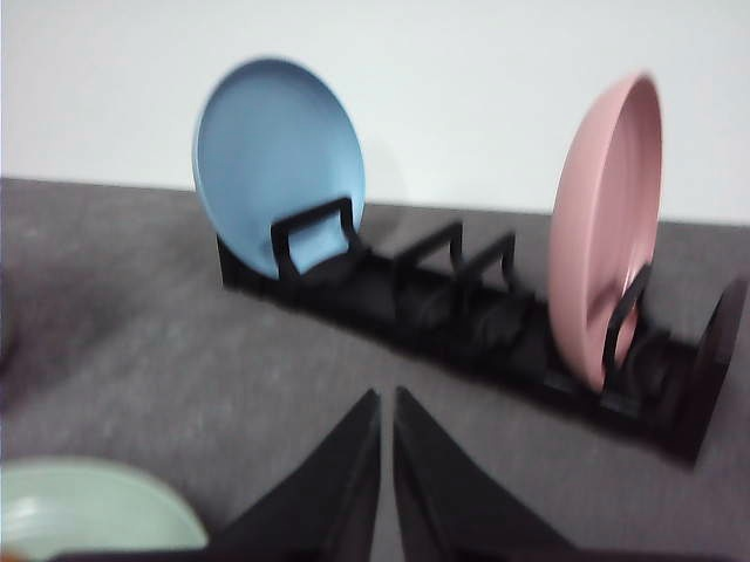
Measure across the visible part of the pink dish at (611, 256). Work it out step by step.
True size ≈ 16.9 cm
Edge pixels: (582, 378), (625, 78)
Apparent size = √((625 − 582)² + (378 − 78)²) = 303 px
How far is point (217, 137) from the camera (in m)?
0.433
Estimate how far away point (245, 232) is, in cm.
45.9
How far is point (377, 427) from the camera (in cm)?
10.7
